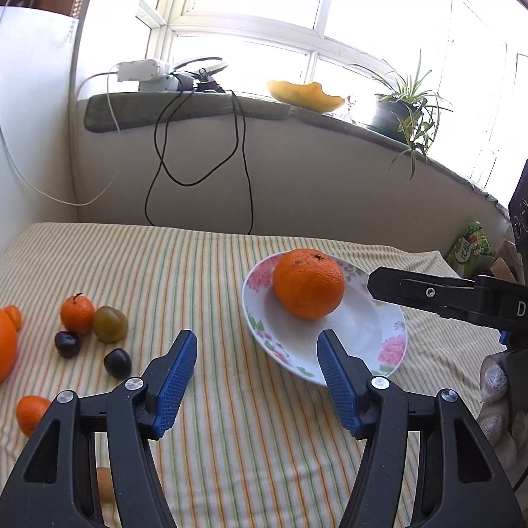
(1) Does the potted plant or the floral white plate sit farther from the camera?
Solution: The potted plant.
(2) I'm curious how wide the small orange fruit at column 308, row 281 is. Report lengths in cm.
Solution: Approximately 7.2 centimeters.
